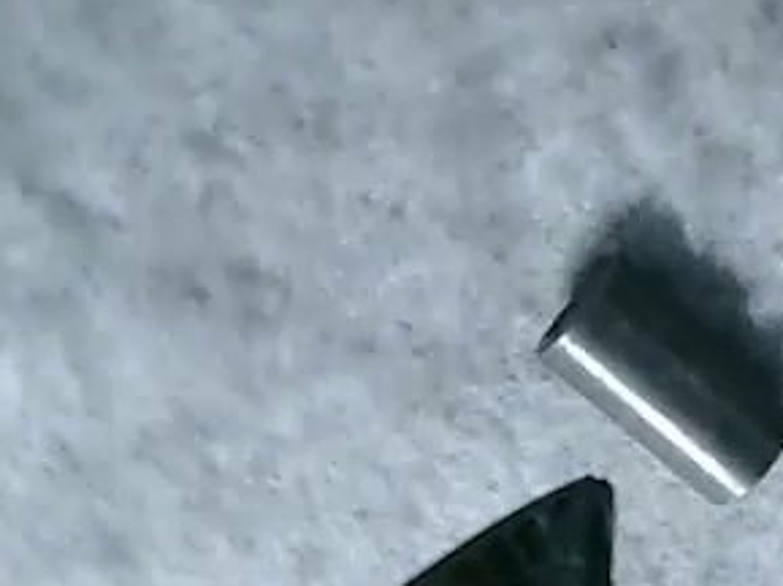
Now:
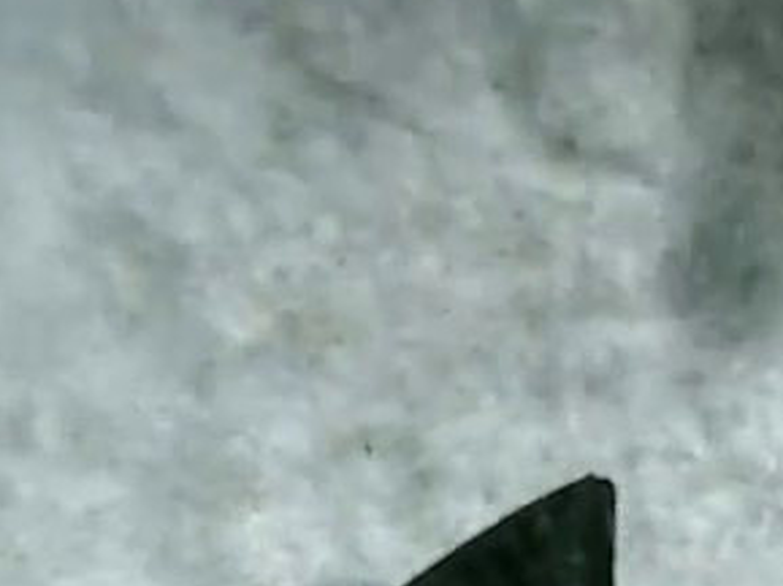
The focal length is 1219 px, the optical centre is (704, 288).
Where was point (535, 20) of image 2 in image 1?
out of view
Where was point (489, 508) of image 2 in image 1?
[695, 15]
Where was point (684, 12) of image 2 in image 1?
out of view
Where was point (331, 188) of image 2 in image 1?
out of view
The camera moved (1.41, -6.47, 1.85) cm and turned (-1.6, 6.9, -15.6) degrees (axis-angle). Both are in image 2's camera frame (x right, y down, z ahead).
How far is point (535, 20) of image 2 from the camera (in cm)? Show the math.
Match in image 1: out of view, so can't triangulate
Depth ≈ 11.2 cm
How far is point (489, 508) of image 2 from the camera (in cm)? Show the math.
Match in image 1: (695, 15)
Lens distortion: small
Corrected for the turn = (695, 15) rotated by (1.6, -6.9, 15.6) degrees = (628, -34)
Parallax in y = -34 − 508 = -542 px
Pixels from centre = -34 − 288 = -322 px
Depth = (focal length × move down − pixels from centre × move ahead) / parallax = (1219 × (-6.47) − (-322) × 1.85) / (-542) = (-7886.93 − (-595.7)) / (-542) = -7291.23 / (-542) = 13.5 cm
